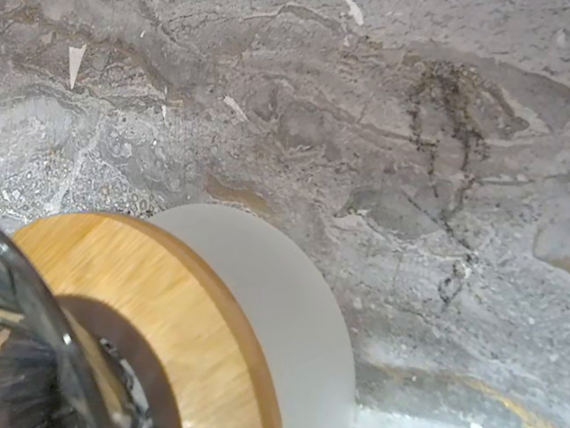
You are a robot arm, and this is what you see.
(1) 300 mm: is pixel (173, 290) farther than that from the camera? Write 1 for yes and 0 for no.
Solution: 0
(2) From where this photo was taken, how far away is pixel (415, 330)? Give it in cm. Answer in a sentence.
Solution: The camera sees pixel (415, 330) at a depth of 22.3 cm.
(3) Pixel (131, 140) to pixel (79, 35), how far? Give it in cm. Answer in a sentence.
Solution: A straight line from pixel (131, 140) to pixel (79, 35) would be 5.6 cm long.
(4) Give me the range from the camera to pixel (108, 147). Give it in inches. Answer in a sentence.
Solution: In this image, the depth of pixel (108, 147) is roughly 10.0 in.
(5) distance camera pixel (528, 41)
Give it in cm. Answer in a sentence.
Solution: The camera is separated from pixel (528, 41) by 20.9 cm.
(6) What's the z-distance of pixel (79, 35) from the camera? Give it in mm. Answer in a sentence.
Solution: The depth of pixel (79, 35) is 255 mm.
